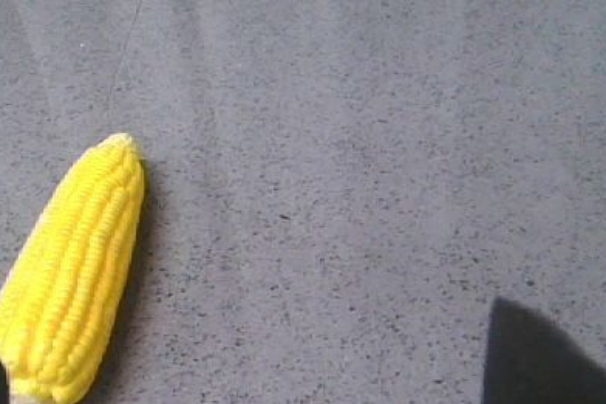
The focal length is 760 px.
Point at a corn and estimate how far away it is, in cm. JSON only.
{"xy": [47, 328], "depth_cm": 30.5}
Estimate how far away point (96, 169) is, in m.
0.390
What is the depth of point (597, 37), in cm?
51.9
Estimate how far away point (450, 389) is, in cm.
31.2
